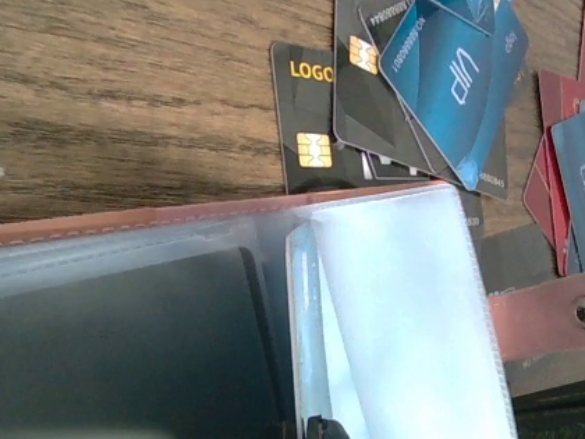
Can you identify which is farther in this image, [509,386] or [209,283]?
[509,386]

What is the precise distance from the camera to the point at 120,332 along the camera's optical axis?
89 millimetres

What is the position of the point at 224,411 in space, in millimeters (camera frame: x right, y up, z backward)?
(-12, -36, -99)

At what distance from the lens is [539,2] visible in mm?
235

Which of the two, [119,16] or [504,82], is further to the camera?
[504,82]

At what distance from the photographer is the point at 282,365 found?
0.352ft

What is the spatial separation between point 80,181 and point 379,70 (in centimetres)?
9.2

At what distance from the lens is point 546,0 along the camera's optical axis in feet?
0.789

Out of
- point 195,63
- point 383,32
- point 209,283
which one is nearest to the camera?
point 209,283

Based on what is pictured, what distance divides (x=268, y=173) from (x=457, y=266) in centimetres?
5.1

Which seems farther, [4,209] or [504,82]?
[504,82]

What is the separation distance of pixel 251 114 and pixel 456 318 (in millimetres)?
68

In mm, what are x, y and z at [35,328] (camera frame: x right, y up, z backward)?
(-39, -16, -81)

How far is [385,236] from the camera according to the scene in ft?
0.417

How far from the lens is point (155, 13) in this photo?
0.116m

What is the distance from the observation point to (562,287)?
0.468ft

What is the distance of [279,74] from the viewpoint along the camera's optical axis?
136mm

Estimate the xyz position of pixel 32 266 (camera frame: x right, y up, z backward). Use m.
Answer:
(-0.039, -0.007, -0.082)

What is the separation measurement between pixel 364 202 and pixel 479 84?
91 millimetres

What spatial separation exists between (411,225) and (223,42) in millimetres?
61

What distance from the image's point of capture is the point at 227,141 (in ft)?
0.406

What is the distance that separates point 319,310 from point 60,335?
52 millimetres

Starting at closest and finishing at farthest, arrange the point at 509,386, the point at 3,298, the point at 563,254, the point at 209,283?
the point at 3,298 < the point at 209,283 < the point at 509,386 < the point at 563,254
